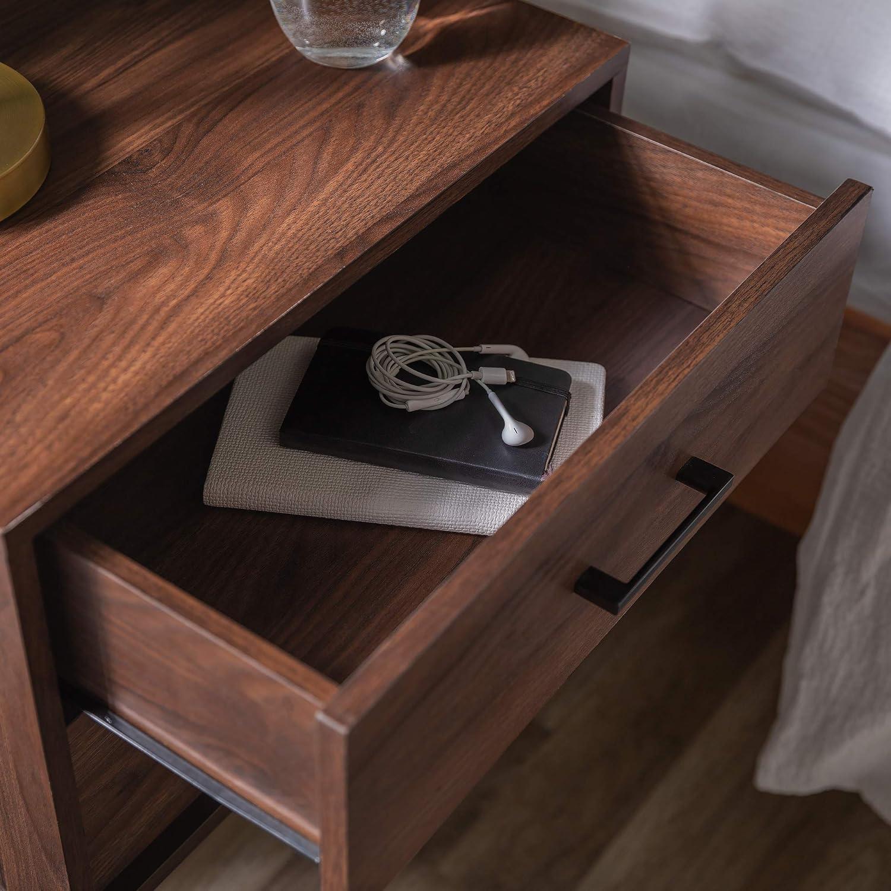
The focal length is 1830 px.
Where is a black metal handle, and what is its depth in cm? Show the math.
Location: (675, 542)
Endpoints: (598, 604), (724, 470)
Span in pixels = sqrt((724 - 598)^2 + (604 - 470)^2) = 184 px
Physical span ≈ 11.4 cm
Distance from the camera = focal length * physical span / span in pixels = 1830 * 11.4 / 184 = 113.4 cm
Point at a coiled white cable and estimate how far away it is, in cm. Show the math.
Location: (440, 377)
Endpoints: (369, 356), (531, 429)
Span in pixels = sqrt((531 - 369)^2 + (429 - 356)^2) = 178 px
Physical span ≈ 12.1 cm
Distance from the camera = focal length * physical span / span in pixels = 1830 * 12.1 / 178 = 124.4 cm
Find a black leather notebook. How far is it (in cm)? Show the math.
Location: (422, 433)
Endpoints: (293, 404), (558, 433)
Span in pixels = sqrt((558 - 293)^2 + (433 - 404)^2) = 267 px
Physical span ≈ 17.7 cm
Distance from the camera = focal length * physical span / span in pixels = 1830 * 17.7 / 267 = 121.3 cm
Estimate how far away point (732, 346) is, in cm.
115.0
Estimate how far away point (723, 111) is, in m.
1.532
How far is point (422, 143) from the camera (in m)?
1.234
